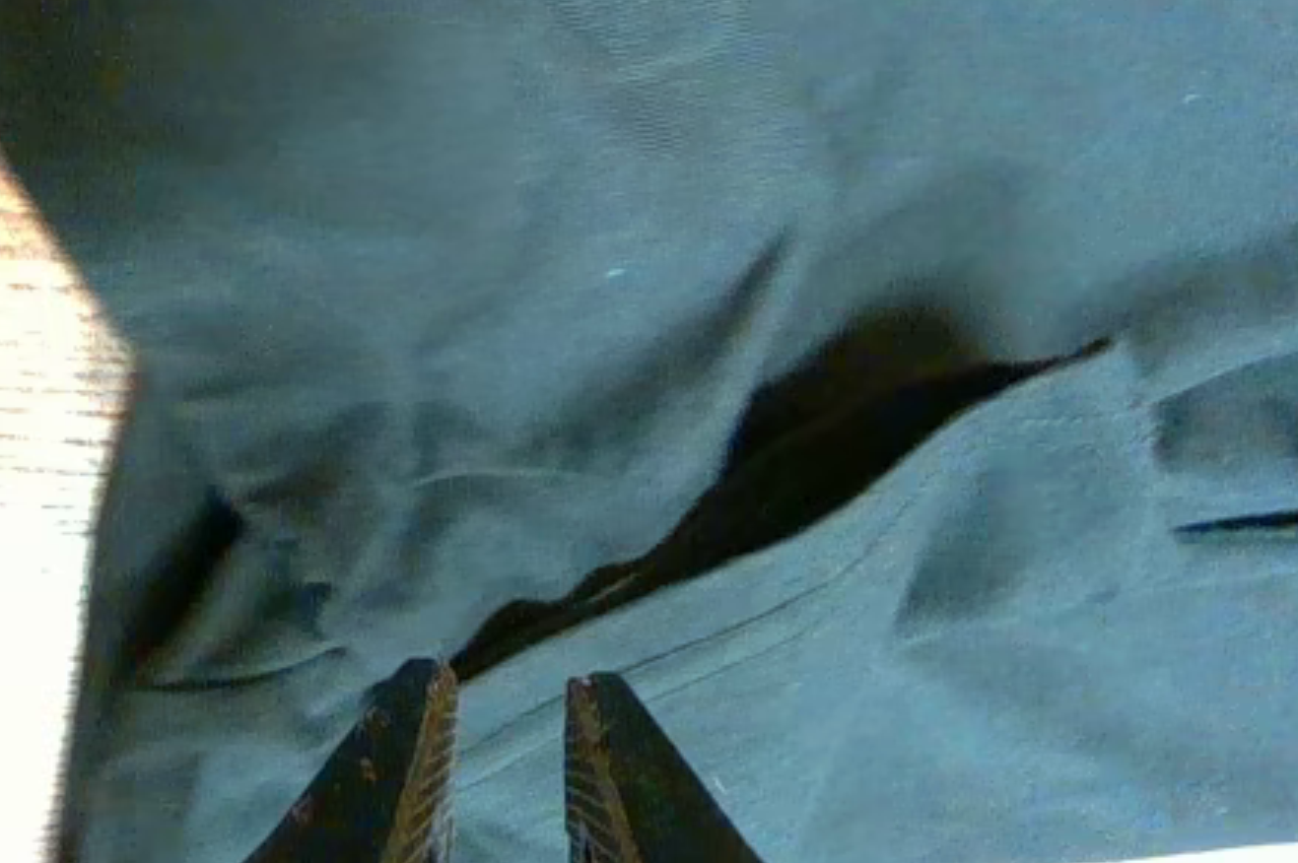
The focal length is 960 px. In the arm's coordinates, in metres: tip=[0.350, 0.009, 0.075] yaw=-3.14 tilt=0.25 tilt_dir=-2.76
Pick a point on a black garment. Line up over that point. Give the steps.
Black garment: at (530, 143)
Going straight down, the gripper lands at: (403, 392)
Error right in the picture ≈ 0.022 m
Error up in the picture ≈ 0.044 m
Picture right, in the arm's axes = (cos(yaw), sin(yaw)) = (cos(-3.14), sin(-3.14)) = (-1.000, -0.002)
Picture up, in the arm's axes = (-sin(yaw), cos(yaw)) = (0.002, -1.000)
Move = error right * picture right + error up * picture up = 0.022 * (-1.000, -0.002) + 0.044 * (0.002, -1.000) = (-0.022, -0.044) m
New position = tip + move = (0.350, 0.009) + (-0.022, -0.044) = (0.328, -0.035) m
Length of the move = sqrt((-0.022)^2 + (-0.044)^2) = 0.049 m
Lined up already (within 0.02 m)? 0.049 >= 0.02, so no
